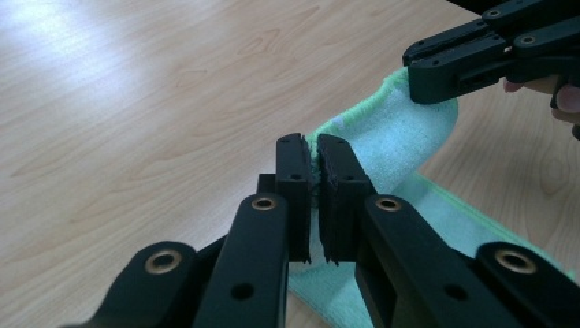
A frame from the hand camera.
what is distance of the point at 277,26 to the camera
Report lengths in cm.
~31.1 cm
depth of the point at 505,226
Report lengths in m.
~0.204 m
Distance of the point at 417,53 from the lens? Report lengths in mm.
~139 mm
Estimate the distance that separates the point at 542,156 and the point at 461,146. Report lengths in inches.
~2.8 in
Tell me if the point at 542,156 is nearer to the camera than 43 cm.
yep
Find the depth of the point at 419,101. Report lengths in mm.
~141 mm
